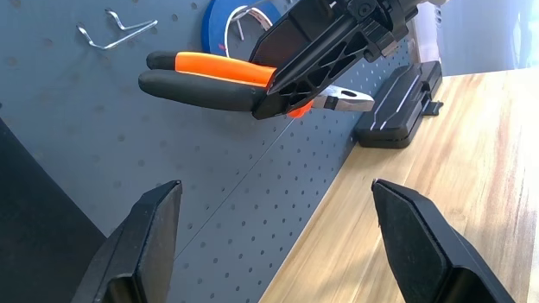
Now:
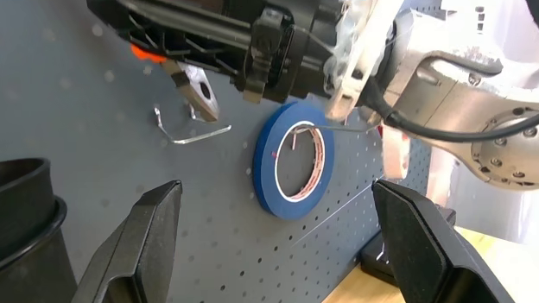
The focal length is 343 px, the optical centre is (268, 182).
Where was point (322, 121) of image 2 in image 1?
[262, 1]
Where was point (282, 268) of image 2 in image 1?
[275, 159]
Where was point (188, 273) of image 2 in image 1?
[183, 182]
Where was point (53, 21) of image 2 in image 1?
out of view
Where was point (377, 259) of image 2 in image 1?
[371, 129]
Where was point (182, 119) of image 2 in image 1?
[111, 32]
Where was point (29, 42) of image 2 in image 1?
out of view
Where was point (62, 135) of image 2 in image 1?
[1, 77]
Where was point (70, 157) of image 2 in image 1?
[19, 97]
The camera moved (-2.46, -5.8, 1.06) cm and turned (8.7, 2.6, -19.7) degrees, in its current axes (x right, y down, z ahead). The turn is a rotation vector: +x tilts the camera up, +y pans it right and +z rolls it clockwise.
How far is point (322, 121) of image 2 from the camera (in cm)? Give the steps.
Same point in image 1: (262, 1)
Lens distortion: small
Without the rotation = (262, 1) rotated by (-8.7, -2.6, 19.7) degrees = (296, 68)
Disparity in y = 68 - 121 = -53 px
Pixels from centre = 68 - 182 = -114 px
Depth = (focal length × move down - pixels from centre × move ahead) / disparity = (343 × (-5.8) - (-114) × 1.06) / (-53) = (-1989.4 - (-120.84)) / (-53) = -1868.56 / (-53) = 35.3 cm
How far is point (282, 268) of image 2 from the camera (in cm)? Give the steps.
Same point in image 1: (275, 159)
Lens distortion: small
Without the rotation = (275, 159) rotated by (-8.7, -2.6, 19.7) degrees = (258, 211)
Disparity in y = 211 - 268 = -57 px
Pixels from centre = 211 - 182 = 29 px
Depth = (focal length × move down - pixels from centre × move ahead) / disparity = (343 × (-5.8) - 29 × 1.06) / (-57) = (-1989.4 - 30.74) / (-57) = -2020.14 / (-57) = 35.4 cm
